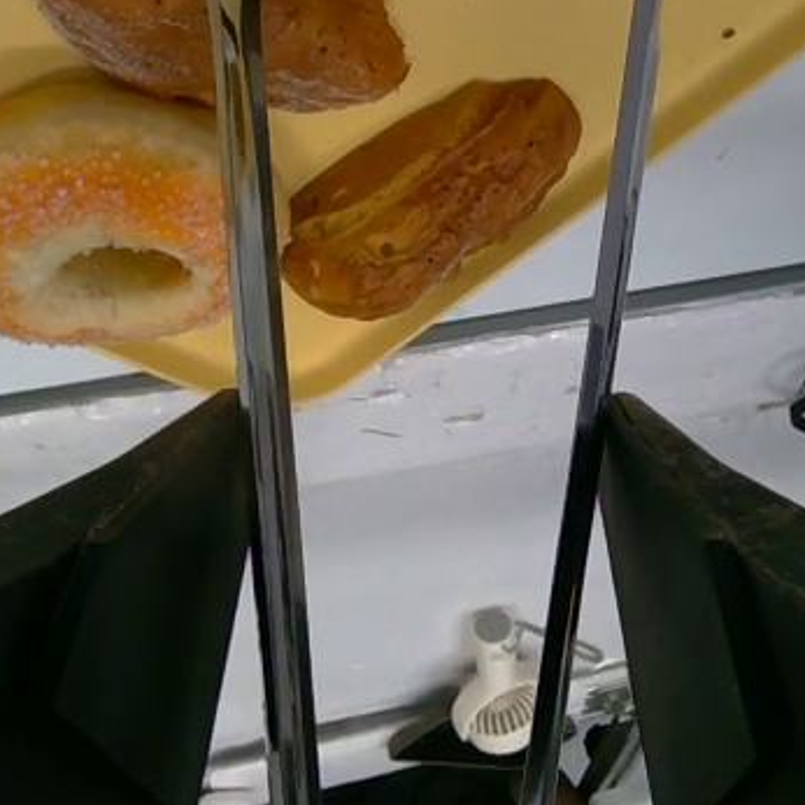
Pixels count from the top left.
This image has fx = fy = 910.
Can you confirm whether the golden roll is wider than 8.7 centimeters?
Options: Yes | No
No
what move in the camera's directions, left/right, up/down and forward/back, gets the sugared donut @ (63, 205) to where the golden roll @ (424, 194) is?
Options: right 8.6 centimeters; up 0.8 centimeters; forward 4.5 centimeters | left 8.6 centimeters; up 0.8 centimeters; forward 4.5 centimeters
right 8.6 centimeters; up 0.8 centimeters; forward 4.5 centimeters
